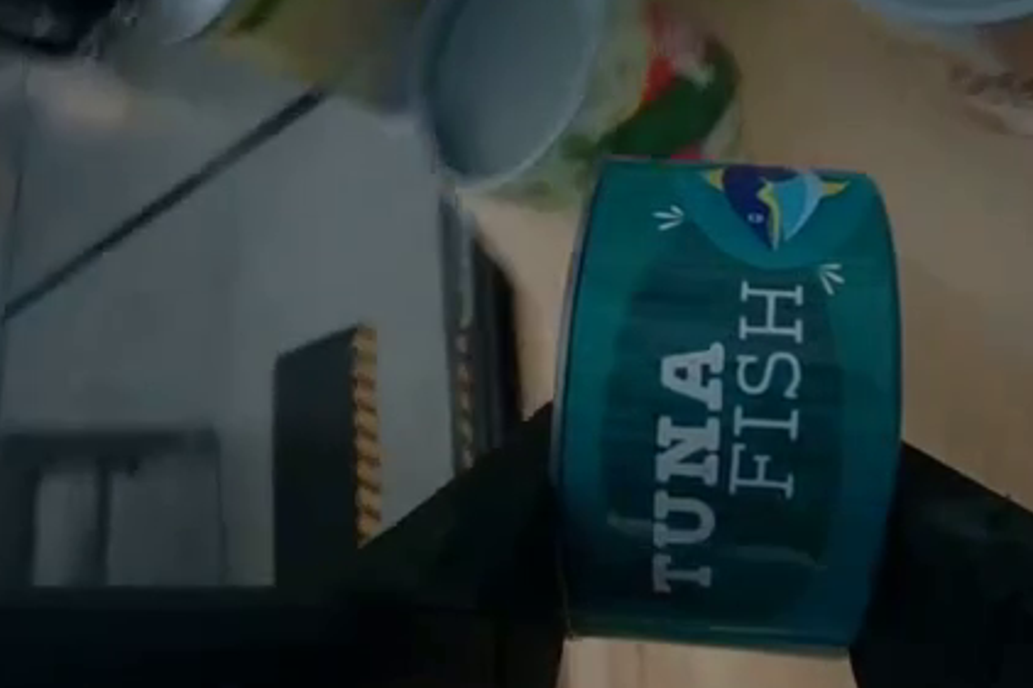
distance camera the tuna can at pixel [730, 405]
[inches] 3.0in.
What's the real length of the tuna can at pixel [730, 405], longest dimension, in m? 0.054m.
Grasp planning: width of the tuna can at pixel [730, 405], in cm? 3.3cm.
